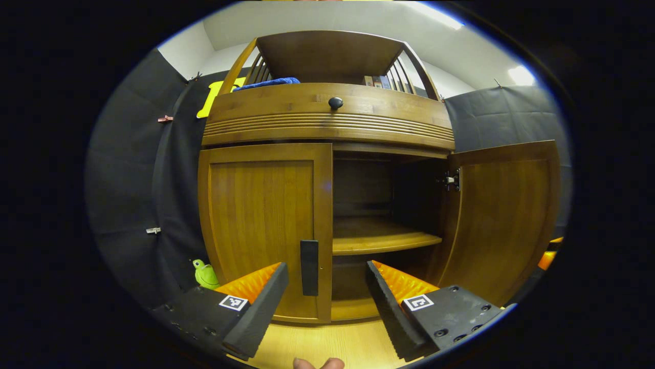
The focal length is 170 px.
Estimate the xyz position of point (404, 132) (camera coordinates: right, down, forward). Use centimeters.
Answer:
(15.5, -12.3, 28.4)

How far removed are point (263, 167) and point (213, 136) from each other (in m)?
0.151

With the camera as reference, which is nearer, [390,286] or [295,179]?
[390,286]

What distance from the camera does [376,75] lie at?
0.622 metres

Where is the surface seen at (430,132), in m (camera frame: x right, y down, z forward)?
(0.224, -0.133, 0.282)

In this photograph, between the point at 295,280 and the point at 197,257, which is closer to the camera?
the point at 295,280

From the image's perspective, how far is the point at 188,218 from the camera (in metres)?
0.644

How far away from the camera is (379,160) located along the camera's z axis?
63.4 centimetres

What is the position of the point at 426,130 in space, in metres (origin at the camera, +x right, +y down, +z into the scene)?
(0.213, -0.137, 0.282)

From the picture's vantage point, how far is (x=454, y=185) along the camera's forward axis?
269 millimetres

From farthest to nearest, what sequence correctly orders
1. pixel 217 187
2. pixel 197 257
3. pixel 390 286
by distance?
pixel 197 257 > pixel 217 187 > pixel 390 286

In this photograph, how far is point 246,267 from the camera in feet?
0.925

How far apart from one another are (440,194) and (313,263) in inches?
12.98

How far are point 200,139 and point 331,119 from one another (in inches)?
30.92

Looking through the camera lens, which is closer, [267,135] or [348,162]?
[267,135]

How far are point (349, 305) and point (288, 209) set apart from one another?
427mm

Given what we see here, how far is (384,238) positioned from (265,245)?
0.885 ft

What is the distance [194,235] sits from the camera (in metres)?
0.653

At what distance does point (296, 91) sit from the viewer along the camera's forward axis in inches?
11.16

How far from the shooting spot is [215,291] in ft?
0.225

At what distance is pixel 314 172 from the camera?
0.284 meters

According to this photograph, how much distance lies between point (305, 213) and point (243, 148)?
18.3 cm

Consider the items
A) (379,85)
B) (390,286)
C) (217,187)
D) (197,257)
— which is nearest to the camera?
(390,286)
